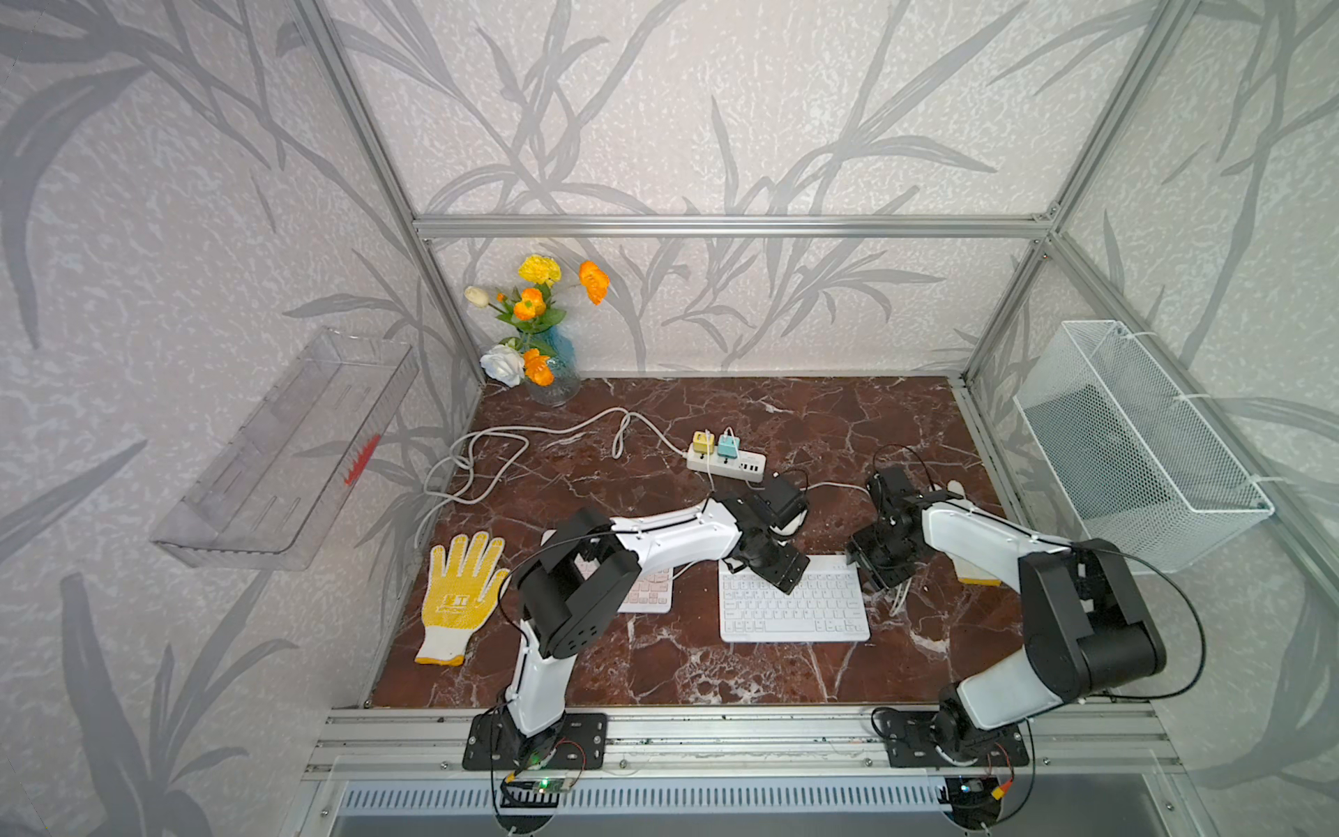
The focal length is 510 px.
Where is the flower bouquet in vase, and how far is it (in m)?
(540, 357), 0.899 m
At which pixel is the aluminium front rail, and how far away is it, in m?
(355, 742), 0.765 m
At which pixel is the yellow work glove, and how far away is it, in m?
(460, 593), 0.887 m
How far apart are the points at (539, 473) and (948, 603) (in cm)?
80.8
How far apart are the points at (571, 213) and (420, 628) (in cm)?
77.4
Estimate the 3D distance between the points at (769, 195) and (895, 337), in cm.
46.9
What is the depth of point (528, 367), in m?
0.895
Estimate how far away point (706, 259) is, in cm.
104.5
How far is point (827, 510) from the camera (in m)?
1.000
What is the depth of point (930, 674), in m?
0.816
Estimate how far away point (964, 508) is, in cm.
62.3
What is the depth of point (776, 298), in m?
1.122
